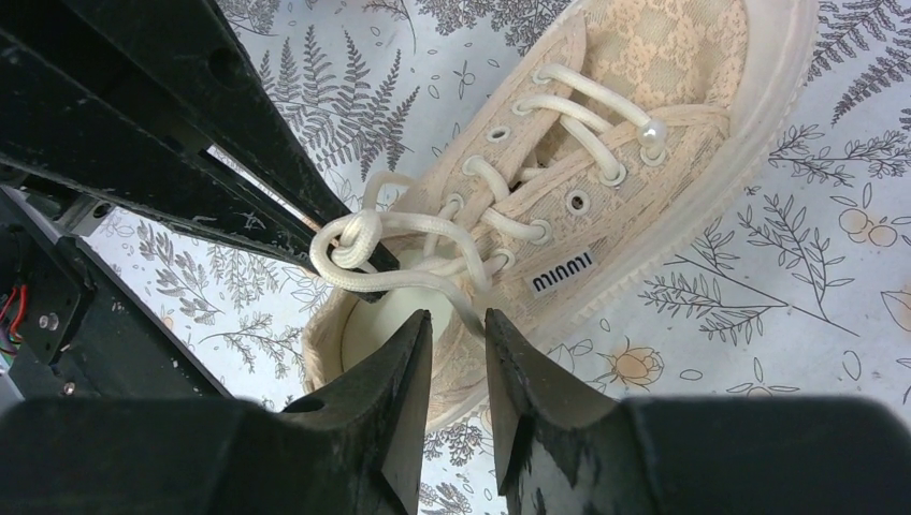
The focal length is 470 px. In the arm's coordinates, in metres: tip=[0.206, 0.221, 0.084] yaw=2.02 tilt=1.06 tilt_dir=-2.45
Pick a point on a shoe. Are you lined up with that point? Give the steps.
Shoe: pixel (608, 150)
Spot straight below the gripper: (458, 319)
Error right in the image ≈ 0.048 m
Error up in the image ≈ 0.055 m
Image right, in the arm's axes = (cos(yaw), sin(yaw)) = (cos(2.02), sin(2.02)) = (-0.434, 0.901)
Image up, in the arm's axes = (-sin(yaw), cos(yaw)) = (-0.901, -0.434)
Move = error right × image right + error up × image up = 0.048 × (-0.434, 0.901) + 0.055 × (-0.901, -0.434) = (-0.070, 0.019) m
Target = tip + move = (0.206, 0.221) + (-0.070, 0.019) = (0.136, 0.240) m
Distance to move = √((-0.070)² + 0.019²) = 0.073 m
Lined up (within 0.02 m)? 0.073 ≥ 0.02, so no
